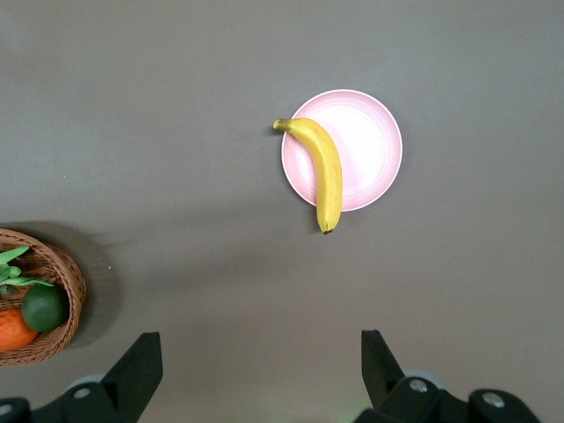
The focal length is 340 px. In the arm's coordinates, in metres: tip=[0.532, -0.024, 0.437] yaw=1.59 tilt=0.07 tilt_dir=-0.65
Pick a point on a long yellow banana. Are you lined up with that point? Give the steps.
Long yellow banana: pixel (306, 129)
Going straight down, the gripper lands at: (285, 205)
Offset right in the picture ≈ 0.035 m
Offset up in the picture ≈ 0.125 m
Picture right, in the arm's axes = (cos(yaw), sin(yaw)) = (cos(1.59), sin(1.59)) = (-0.019, 1.000)
Picture up, in the arm's axes = (-sin(yaw), cos(yaw)) = (-1.000, -0.019)
Move = offset right * picture right + offset up * picture up = 0.035 * (-0.019, 1.000) + 0.125 * (-1.000, -0.019) = (-0.126, 0.033) m
New position = tip + move = (0.532, -0.024) + (-0.126, 0.033) = (0.406, 0.009) m
Distance to move = sqrt((-0.126)^2 + 0.033^2) = 0.130 m
Lined up (within 0.02 m)? 0.130 >= 0.02, so no
